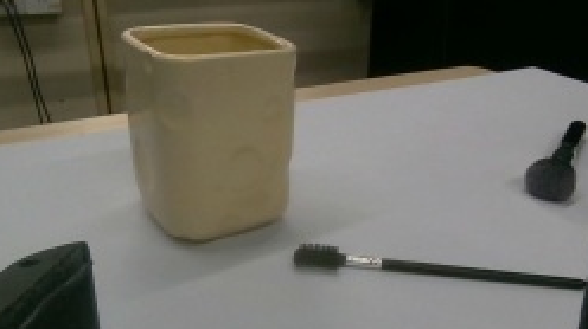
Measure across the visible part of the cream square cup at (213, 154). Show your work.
Physical size ≈ 13.3 cm
Endpoints: (207, 25), (217, 237)
Size in pixels = √((217 - 207)² + (237 - 25)²) = 212 px
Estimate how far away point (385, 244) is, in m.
0.314
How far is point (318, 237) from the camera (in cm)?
31.8
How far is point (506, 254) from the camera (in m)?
0.311
